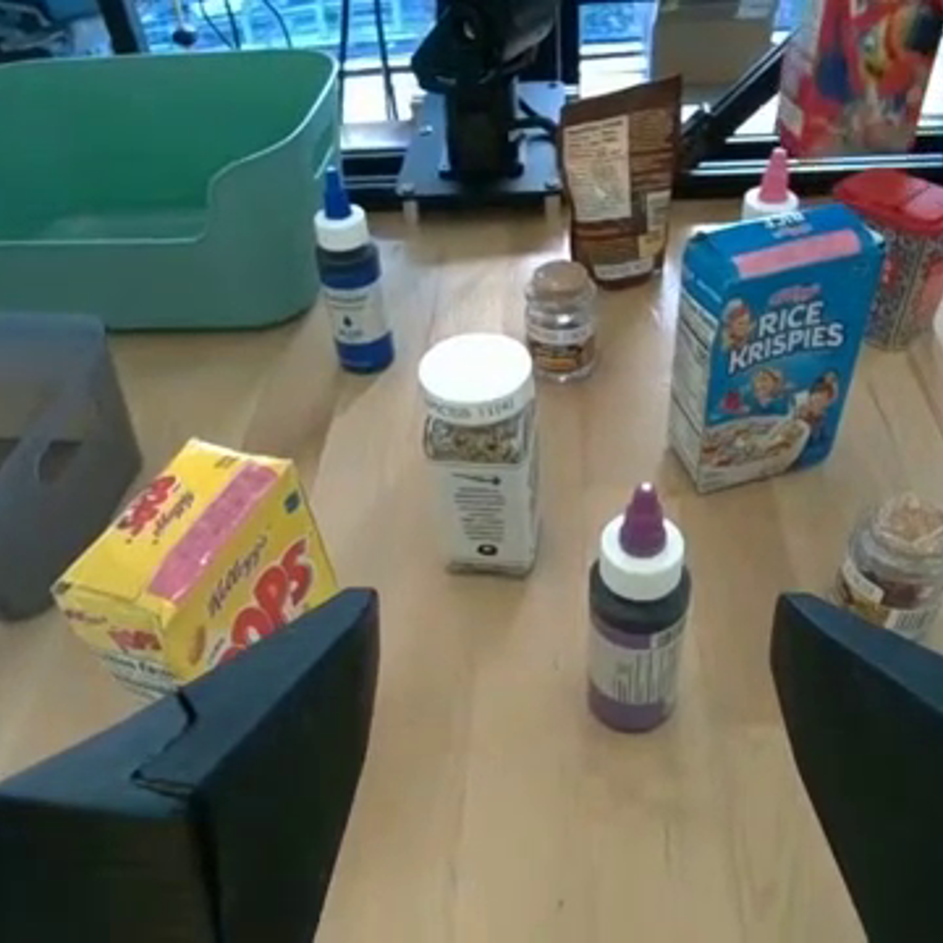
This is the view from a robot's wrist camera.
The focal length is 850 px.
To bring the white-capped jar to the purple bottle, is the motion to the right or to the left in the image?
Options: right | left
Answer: right
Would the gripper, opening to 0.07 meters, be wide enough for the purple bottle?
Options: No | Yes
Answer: Yes
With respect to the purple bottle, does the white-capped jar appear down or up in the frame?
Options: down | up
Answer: up
